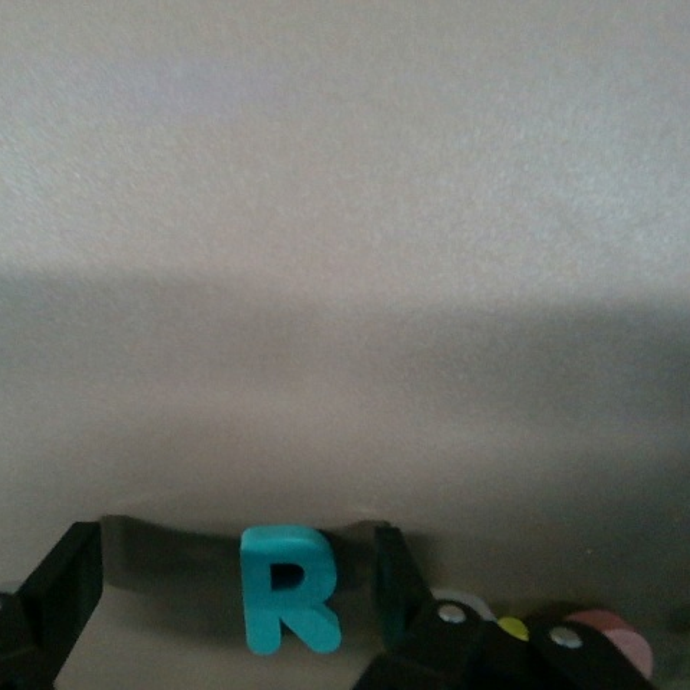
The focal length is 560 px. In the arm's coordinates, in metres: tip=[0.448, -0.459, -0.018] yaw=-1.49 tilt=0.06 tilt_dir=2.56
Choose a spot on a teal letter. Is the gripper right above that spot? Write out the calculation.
Teal letter: pixel (288, 561)
Going straight down, the gripper lands at: (237, 561)
Error right in the picture: about 0.015 m
Error up in the picture: about 0.010 m
Picture right, in the arm's axes = (cos(yaw), sin(yaw)) = (cos(-1.49), sin(-1.49)) = (0.081, -0.997)
Picture up, in the arm's axes = (-sin(yaw), cos(yaw)) = (0.997, 0.081)
Move = error right * picture right + error up * picture up = 0.015 * (0.081, -0.997) + 0.010 * (0.997, 0.081) = (0.011, -0.014) m
New position = tip + move = (0.448, -0.459) + (0.011, -0.014) = (0.459, -0.473) m
Length of the move = sqrt(0.011^2 + (-0.014)^2) = 0.018 m
Lined up (within 0.02 m)? 0.018 < 0.02, so yes
